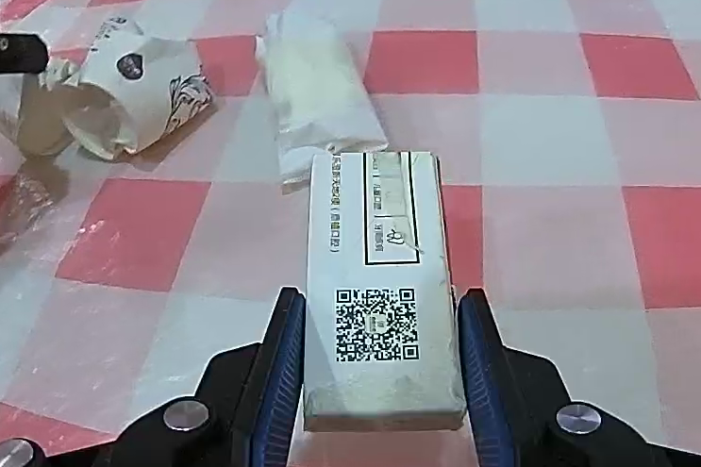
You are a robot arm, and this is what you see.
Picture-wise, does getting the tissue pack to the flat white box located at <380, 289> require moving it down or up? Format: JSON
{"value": "down"}
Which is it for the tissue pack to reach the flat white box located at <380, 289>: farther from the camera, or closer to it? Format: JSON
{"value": "closer"}
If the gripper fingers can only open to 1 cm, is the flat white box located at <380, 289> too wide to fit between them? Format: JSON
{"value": true}
